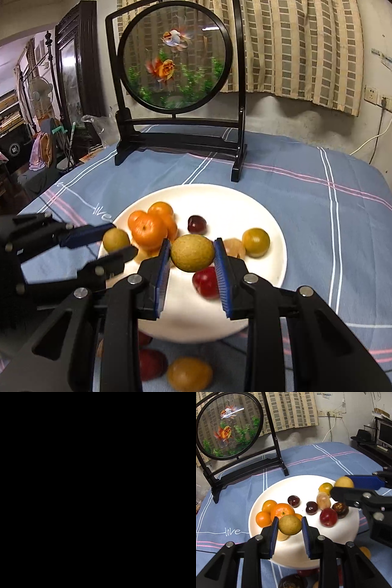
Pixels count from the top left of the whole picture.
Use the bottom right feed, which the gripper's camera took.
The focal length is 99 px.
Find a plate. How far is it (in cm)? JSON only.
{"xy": [297, 554], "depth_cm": 16.5}
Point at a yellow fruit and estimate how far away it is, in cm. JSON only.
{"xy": [290, 524], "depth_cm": 10.5}
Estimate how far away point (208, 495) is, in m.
0.382
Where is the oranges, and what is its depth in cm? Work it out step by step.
Location: (282, 512)
Endpoints: (270, 514), (292, 507)
Size in pixels = sqrt((292 - 270)**2 + (514 - 507)**2) = 23 px
Actual size ~ 4.1 cm
Distance from the camera = focal length * actual size / size in pixels = 99 * 4.1 / 23 = 17.6 cm
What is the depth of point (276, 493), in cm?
28.6
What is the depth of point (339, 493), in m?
0.095
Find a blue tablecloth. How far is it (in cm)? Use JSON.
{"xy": [228, 504], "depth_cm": 31.3}
